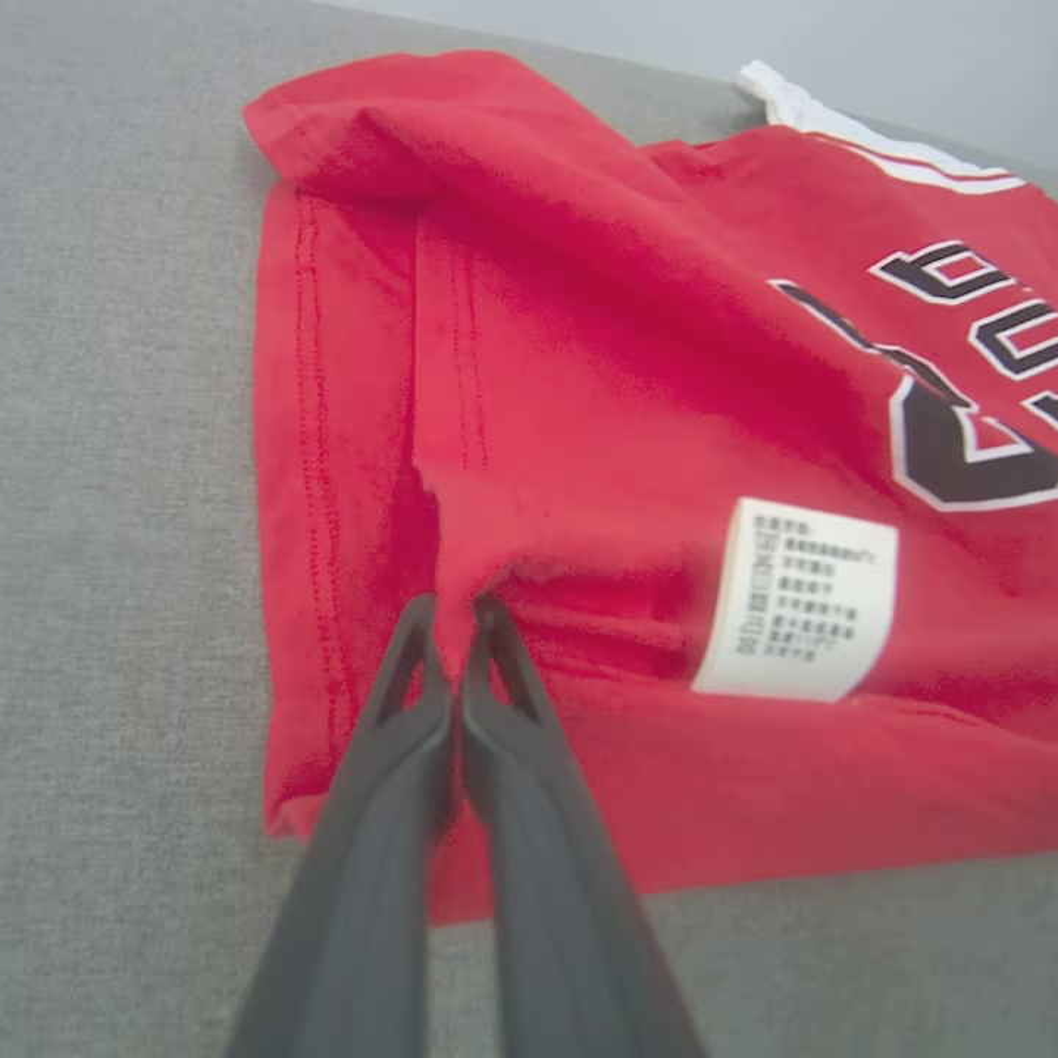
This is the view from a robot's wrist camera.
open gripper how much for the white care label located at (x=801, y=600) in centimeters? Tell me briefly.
Just about 2.7 cm.

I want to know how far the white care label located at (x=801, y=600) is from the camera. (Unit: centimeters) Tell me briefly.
Somewhere near 10.5 cm.

